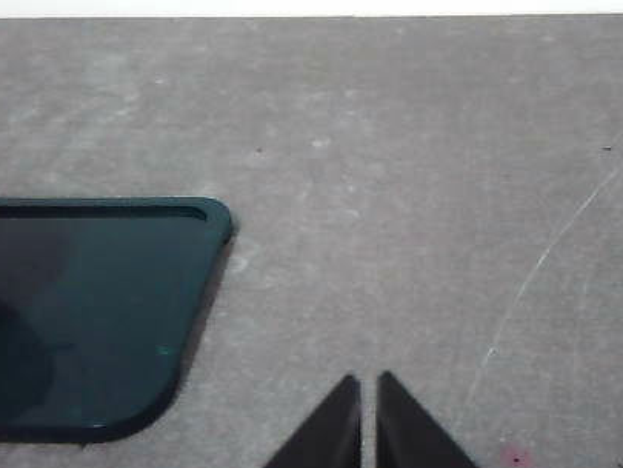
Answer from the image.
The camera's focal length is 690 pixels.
Question: Point column 565, row 223 farther than point column 349, row 316 by? Roughly is fine.
Answer: 0.05 meters

Question: Taking depth into account, what's the distance between point column 565, row 223 and point column 117, row 390? Roughly is fine.
Answer: 0.24 meters

Question: What's the depth of point column 586, row 313 in this frame? Roughly is fine.
Answer: 0.30 meters

Question: Measure point column 586, row 313 to point column 271, row 210, straight line. Roughly is fine.
Answer: 0.18 meters

Question: Camera distance of point column 291, row 319? Roughly is fine.
Answer: 0.32 meters

Question: Looking at this photo, what's the depth of point column 271, row 210? Roughly is fine.
Answer: 0.39 meters

Question: Compare point column 282, row 216 with point column 117, row 390: which one is closer to the camera?
Answer: point column 117, row 390

